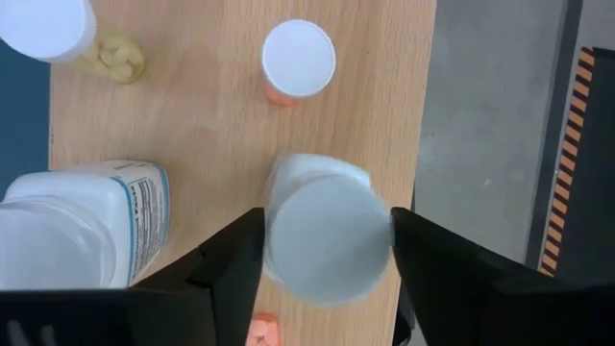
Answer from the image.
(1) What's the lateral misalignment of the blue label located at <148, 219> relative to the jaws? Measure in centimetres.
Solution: Close to 7.7 centimetres left.
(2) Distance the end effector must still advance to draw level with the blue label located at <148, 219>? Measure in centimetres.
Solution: 2.0 centimetres more.
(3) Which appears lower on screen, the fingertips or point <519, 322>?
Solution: In the camera image, point <519, 322> appears lower than the fingertips.
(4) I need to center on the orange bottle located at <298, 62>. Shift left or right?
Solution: It's left for the orange bottle located at <298, 62>.
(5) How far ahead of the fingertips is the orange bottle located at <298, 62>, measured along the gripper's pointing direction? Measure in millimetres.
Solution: That'd be 18 millimetres.
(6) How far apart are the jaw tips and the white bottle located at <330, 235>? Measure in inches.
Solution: About 0.6 inches from the white bottle located at <330, 235>.
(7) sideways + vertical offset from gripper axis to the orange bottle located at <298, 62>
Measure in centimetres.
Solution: The sideways and vertical offset from the gripper's axis to the orange bottle located at <298, 62> is 1.3 centimetres left and 5.3 centimetres up.
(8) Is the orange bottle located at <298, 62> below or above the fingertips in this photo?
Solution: The orange bottle located at <298, 62> appears above the fingertips in the photo.
